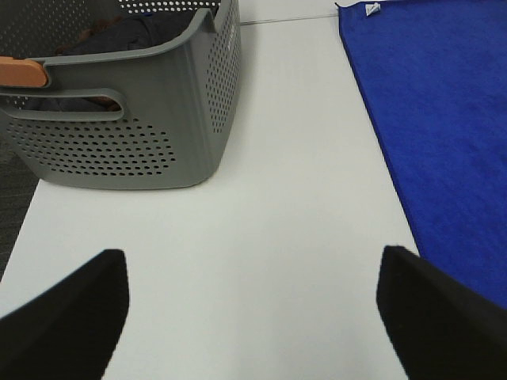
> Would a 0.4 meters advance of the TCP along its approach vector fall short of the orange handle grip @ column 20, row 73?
No
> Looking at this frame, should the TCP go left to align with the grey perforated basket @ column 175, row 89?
Yes
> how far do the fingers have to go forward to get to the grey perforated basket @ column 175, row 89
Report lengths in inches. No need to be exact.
~10 inches
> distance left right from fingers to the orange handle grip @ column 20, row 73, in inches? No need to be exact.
Left by 7 inches
